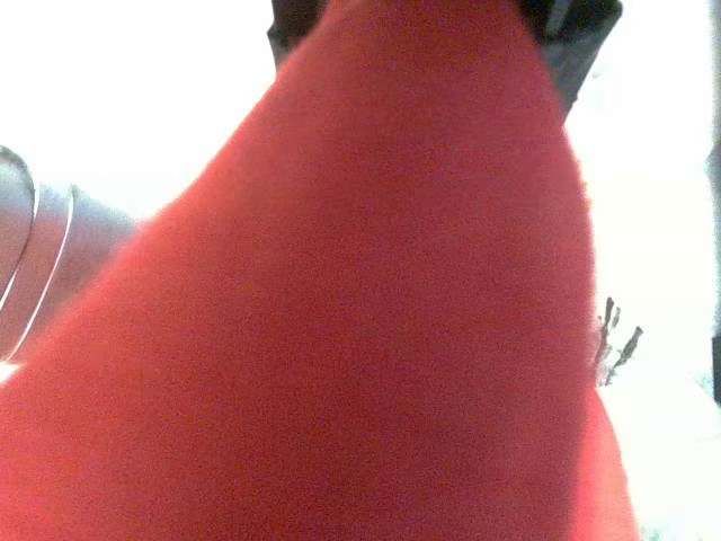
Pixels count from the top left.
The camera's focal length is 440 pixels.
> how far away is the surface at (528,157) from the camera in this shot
Looks like 2.2 inches.
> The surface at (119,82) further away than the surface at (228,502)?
Yes
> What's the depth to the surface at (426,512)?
Around 1.7 inches.
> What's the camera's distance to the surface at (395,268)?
Depth: 1.9 inches.
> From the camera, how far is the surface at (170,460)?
The camera is 2.7 inches from the surface at (170,460).
